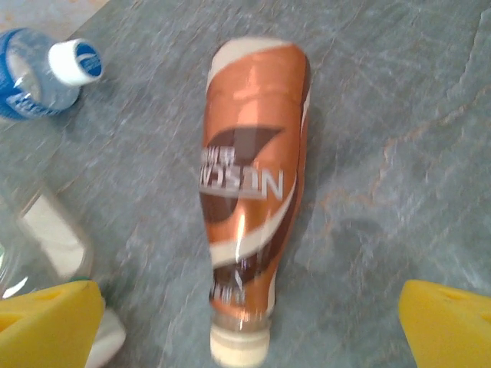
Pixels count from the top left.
Starting from the centre of the picture, which direction leads away from the blue-label bottle at pixel [34, 73], right or left?

right

Sweeping a ruler's edge bottom-to-top across the picture, which object does it meet first, the blue-label bottle at pixel [34, 73] or the brown Nescafe bottle at pixel [249, 185]?

the brown Nescafe bottle

